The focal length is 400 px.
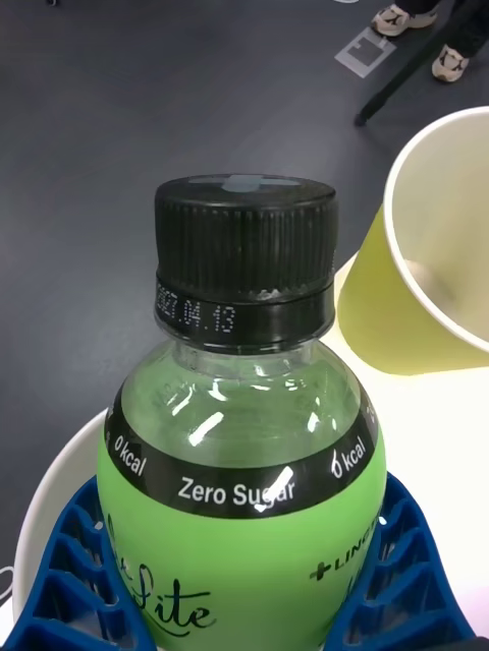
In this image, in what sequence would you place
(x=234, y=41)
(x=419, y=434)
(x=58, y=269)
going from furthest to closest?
(x=234, y=41) → (x=58, y=269) → (x=419, y=434)

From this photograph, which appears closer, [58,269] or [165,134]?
[58,269]

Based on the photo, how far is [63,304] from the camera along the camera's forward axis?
1220 millimetres

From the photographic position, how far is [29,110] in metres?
1.415

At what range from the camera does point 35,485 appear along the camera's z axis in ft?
3.508

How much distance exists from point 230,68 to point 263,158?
0.421m

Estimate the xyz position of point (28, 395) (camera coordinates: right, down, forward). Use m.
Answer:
(-0.613, 0.194, 1.137)

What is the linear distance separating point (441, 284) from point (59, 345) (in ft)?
3.456

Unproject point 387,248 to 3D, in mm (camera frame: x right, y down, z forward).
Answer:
(104, -57, 286)

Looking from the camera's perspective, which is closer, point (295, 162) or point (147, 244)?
point (147, 244)

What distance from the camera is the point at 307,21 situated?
1579 millimetres

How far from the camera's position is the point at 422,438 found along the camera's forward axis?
474mm

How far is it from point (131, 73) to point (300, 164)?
28.64 inches

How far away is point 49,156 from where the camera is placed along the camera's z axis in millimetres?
1366

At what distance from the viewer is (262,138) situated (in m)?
1.413

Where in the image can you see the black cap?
(245, 249)

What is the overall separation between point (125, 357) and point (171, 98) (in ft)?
3.185

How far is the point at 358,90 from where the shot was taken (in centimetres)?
148.9
